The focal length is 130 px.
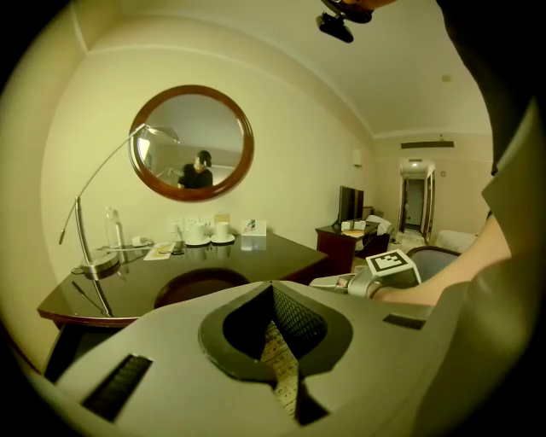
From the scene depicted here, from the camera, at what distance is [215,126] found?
714 millimetres

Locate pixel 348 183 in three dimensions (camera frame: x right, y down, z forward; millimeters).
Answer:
(1166, -485, 1724)

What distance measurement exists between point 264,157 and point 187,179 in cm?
57.5

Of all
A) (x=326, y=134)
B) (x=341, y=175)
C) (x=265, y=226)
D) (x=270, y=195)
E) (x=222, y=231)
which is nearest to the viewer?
(x=222, y=231)

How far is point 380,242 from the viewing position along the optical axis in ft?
5.999

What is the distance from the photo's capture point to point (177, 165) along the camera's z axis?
0.625 m

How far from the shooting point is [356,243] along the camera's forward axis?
103.5 cm

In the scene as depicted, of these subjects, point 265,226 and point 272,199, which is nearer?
point 265,226

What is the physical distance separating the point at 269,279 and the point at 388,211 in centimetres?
351.5

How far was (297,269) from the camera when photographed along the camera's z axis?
463mm

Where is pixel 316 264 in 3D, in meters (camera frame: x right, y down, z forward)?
(0.194, 0.203, 0.511)

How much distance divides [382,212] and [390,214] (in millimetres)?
409

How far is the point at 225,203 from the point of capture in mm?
824

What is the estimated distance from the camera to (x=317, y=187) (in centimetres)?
131.9

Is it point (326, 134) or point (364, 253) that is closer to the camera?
point (326, 134)

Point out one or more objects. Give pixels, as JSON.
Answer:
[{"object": "round mirror", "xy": [192, 142]}]

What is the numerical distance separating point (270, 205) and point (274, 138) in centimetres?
55.6

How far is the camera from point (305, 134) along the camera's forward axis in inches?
45.60
